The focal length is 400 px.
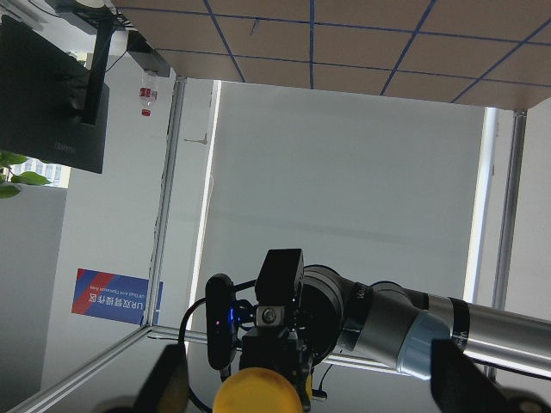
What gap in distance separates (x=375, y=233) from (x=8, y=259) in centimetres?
249.7

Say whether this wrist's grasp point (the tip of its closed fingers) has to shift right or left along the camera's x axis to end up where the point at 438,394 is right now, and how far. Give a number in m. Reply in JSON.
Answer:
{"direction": "right", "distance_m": 0.045}

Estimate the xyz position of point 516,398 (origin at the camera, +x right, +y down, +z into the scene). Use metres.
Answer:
(0.070, 0.056, 0.116)

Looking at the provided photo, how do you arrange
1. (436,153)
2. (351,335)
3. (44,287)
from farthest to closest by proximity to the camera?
(44,287) → (436,153) → (351,335)

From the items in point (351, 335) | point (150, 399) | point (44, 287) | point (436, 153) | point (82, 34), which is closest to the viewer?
point (150, 399)

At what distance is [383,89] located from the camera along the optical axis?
132.3 centimetres

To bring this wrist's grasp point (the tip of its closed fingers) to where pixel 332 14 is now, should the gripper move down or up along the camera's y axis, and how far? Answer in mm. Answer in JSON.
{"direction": "up", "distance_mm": 485}

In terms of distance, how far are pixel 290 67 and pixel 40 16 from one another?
79.8 centimetres

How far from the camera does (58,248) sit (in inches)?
106.97

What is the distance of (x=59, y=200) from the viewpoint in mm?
2739

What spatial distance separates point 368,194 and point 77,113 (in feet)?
5.907

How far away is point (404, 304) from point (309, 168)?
2165 millimetres

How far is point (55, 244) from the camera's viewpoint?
272.2cm

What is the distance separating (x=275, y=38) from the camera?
104.0 cm

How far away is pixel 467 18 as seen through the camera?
2.743 feet

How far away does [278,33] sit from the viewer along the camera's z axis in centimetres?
101.5

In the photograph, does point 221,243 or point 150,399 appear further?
point 221,243

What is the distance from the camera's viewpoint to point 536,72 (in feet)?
3.470

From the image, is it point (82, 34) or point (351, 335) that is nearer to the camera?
point (351, 335)

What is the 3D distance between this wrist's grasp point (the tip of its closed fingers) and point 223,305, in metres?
0.233

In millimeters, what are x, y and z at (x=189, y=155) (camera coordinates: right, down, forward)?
(-574, -337, 2630)

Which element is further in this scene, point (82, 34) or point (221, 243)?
point (221, 243)

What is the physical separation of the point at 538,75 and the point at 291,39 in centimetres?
67.1

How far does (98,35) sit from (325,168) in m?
1.670

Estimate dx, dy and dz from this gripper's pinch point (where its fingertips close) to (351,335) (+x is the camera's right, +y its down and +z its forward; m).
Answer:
(0.074, 0.090, 0.299)

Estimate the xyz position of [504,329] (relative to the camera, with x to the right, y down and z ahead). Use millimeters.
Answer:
(314, 170, 552)

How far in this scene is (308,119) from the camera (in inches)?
103.11
